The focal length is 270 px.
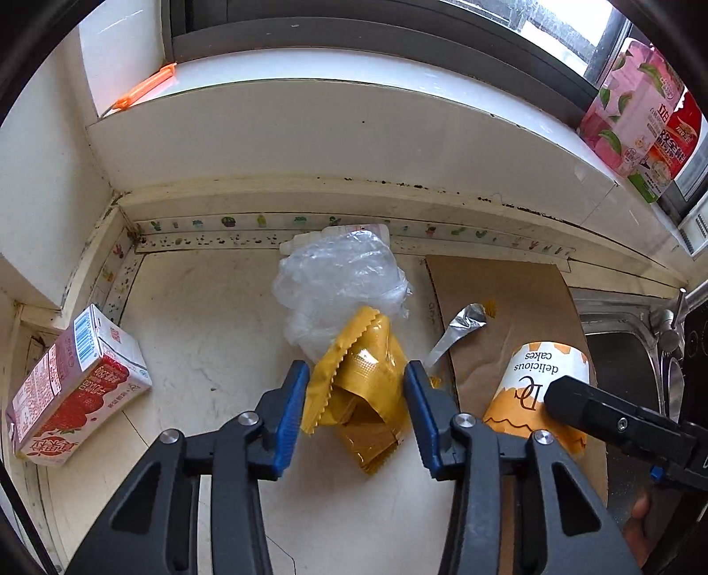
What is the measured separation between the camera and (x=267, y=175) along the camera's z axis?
0.517ft

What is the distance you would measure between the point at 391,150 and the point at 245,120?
0.294 feet

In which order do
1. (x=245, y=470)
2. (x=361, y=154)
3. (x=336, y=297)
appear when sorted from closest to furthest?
1. (x=245, y=470)
2. (x=336, y=297)
3. (x=361, y=154)

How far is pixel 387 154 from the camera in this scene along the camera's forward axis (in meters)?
0.153

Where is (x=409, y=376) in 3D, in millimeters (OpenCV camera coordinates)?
(23, 30, 105)

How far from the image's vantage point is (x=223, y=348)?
150 mm

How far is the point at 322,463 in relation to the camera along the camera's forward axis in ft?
0.420

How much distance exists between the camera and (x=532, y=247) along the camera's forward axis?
0.722 ft

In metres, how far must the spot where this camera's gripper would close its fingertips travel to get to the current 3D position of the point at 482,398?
0.086

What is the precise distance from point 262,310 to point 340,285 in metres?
0.071

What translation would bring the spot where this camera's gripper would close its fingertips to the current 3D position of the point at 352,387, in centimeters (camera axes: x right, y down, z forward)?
(0.0, -0.2, -3.2)

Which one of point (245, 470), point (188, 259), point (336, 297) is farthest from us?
point (188, 259)

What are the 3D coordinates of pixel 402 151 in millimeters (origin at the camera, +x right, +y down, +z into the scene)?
(31, -93, 151)

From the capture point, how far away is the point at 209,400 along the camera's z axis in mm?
134

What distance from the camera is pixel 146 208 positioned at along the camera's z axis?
15.4 cm

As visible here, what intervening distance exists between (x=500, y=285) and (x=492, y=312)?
0.095 ft

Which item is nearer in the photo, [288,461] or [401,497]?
[288,461]

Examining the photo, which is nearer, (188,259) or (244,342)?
(244,342)

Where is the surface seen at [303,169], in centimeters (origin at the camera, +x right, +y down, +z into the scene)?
(-3.1, -8.3, 15.7)

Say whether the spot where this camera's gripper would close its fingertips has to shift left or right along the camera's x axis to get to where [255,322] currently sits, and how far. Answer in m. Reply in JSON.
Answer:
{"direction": "left", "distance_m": 0.060}

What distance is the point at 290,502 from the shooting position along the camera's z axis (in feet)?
0.376

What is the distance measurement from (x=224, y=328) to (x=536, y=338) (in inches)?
8.73

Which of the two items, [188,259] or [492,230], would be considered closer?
[188,259]

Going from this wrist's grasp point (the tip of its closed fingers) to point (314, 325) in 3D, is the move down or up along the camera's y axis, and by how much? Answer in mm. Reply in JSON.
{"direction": "up", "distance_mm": 24}

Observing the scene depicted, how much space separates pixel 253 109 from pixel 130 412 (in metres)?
0.196

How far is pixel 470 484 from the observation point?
52 mm
